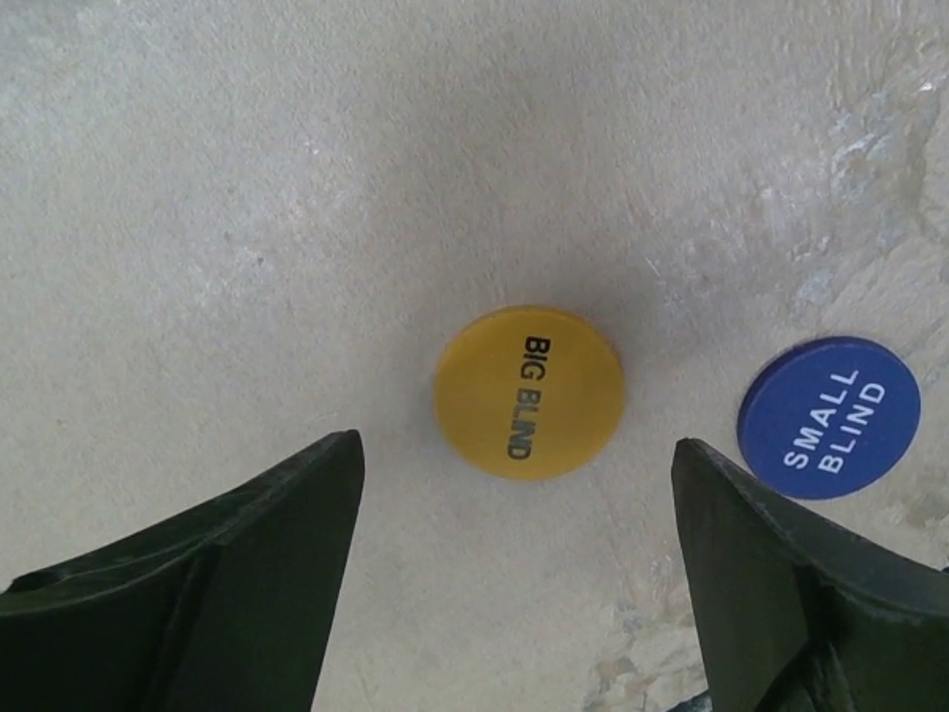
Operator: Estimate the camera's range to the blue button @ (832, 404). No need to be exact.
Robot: 176 mm
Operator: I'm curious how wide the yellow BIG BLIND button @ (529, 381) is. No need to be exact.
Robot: 47 mm
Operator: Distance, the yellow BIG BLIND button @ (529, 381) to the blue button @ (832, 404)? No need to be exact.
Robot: 79 mm
